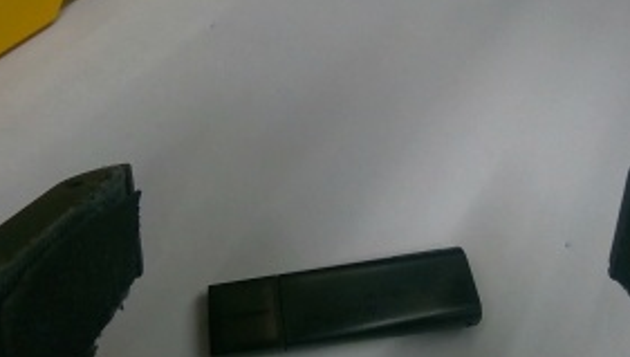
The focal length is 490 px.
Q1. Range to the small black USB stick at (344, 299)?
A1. 11.2 cm

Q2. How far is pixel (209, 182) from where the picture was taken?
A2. 13.3 cm

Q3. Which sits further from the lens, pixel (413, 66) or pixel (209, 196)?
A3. pixel (413, 66)

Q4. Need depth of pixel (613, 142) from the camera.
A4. 14.9 cm

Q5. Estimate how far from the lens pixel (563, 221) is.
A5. 13.4 cm

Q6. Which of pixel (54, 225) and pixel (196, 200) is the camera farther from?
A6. pixel (196, 200)

